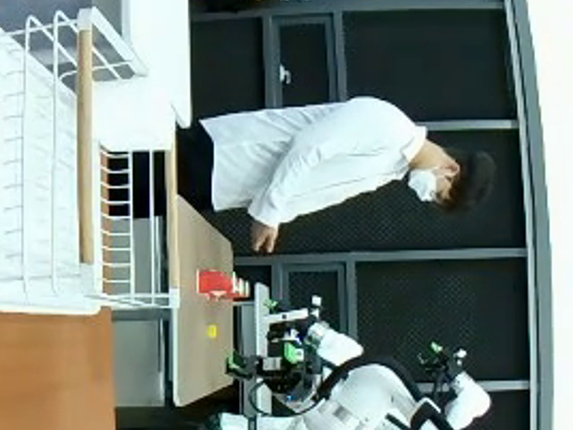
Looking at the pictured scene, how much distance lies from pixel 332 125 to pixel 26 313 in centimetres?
176.1

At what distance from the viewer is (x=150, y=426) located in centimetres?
219.3

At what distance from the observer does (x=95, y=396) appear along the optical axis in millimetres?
1122

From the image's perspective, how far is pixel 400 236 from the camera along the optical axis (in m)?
5.09

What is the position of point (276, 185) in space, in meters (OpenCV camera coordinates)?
(-0.030, -0.098, 2.520)

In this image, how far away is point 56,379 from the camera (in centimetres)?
96.3

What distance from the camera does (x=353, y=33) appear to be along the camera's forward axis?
5.34 m

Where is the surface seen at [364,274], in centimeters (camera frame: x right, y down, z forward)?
(51.6, 38.7, 509.1)

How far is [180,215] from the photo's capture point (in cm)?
221.0

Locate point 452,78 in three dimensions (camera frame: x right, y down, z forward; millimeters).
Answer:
(1136, -946, 5204)

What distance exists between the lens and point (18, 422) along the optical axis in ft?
2.69

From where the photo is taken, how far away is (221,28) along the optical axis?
17.988ft

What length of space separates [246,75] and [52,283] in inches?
181.44

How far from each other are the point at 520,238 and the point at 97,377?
4246mm

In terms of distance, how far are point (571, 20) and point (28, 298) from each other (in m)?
4.58

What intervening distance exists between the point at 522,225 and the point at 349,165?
9.176 feet

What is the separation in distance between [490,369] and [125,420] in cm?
322.5

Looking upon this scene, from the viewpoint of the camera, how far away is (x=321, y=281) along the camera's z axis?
5121 mm
